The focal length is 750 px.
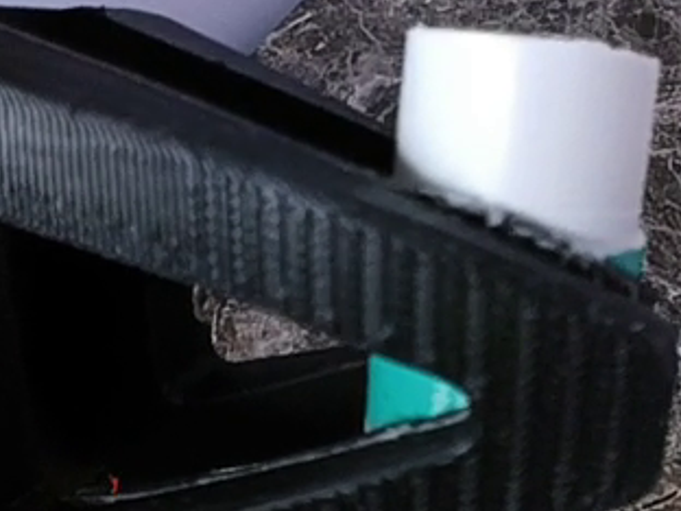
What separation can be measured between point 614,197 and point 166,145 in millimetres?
34

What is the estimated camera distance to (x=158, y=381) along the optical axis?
0.325 ft

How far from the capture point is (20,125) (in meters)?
0.049

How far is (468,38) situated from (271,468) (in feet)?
0.129

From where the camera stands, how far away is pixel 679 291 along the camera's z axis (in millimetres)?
326

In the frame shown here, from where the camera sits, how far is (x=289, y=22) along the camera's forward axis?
589 millimetres

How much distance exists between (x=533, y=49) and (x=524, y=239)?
0.014m

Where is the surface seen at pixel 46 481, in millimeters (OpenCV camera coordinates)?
(-32, 23, 73)

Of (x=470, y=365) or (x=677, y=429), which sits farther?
(x=677, y=429)

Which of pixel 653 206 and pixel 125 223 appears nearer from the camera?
pixel 125 223

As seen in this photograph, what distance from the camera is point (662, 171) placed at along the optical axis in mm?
359

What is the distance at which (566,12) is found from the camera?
1.463 feet

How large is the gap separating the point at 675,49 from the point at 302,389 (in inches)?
15.05

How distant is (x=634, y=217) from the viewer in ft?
0.193

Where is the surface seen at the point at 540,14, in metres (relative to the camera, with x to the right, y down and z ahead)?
(0.126, -0.157, 0.455)

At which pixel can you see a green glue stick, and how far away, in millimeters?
(520, 171), 55 millimeters

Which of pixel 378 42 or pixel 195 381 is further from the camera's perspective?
pixel 378 42

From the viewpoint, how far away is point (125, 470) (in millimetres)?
103
